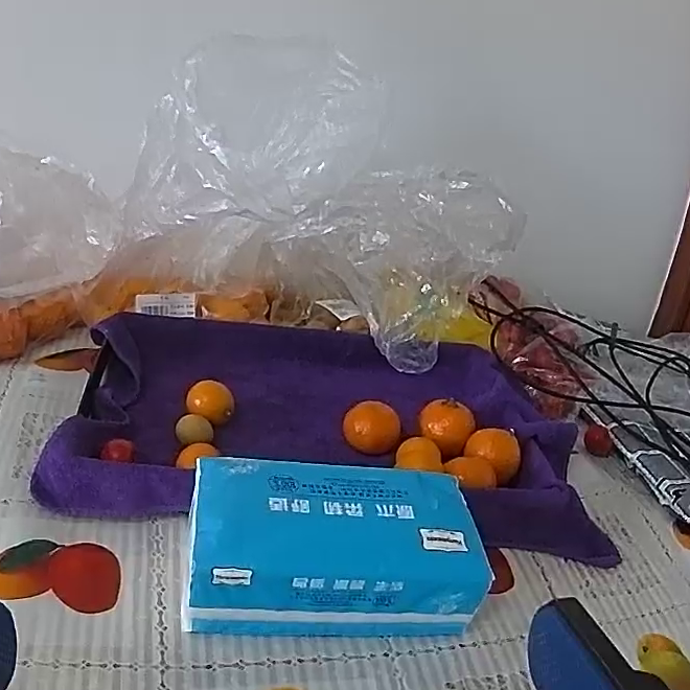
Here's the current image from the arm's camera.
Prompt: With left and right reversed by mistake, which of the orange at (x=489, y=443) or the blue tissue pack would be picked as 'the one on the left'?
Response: The orange

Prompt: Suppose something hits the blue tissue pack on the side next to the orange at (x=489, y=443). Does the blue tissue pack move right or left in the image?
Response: Left

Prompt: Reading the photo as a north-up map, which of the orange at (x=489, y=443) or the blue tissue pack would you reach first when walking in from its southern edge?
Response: The blue tissue pack

